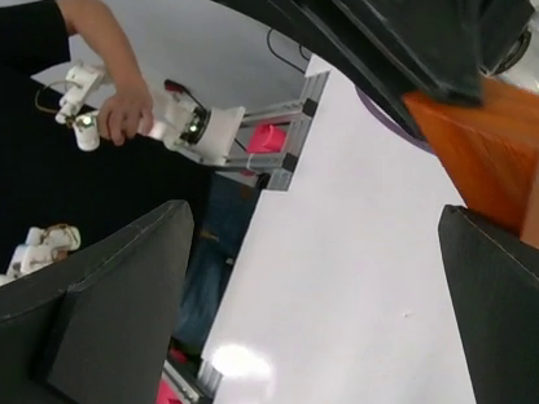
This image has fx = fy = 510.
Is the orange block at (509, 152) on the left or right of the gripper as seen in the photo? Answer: right
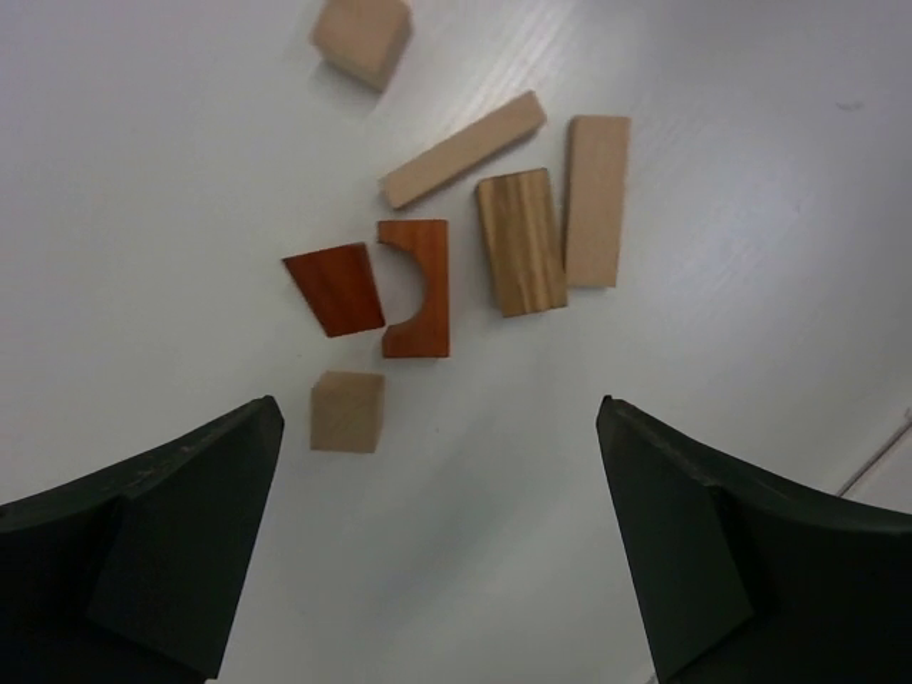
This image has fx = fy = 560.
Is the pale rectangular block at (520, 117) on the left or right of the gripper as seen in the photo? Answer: right
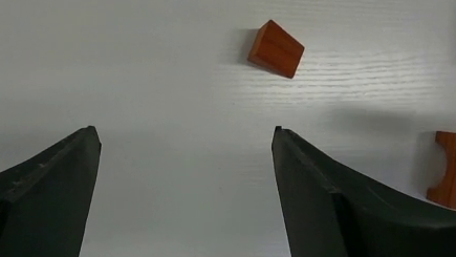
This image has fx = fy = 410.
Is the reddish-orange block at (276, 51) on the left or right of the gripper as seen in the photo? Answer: right
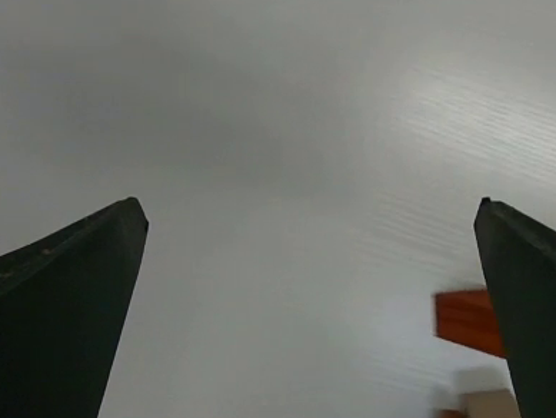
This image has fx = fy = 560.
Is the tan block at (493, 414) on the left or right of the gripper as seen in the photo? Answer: right
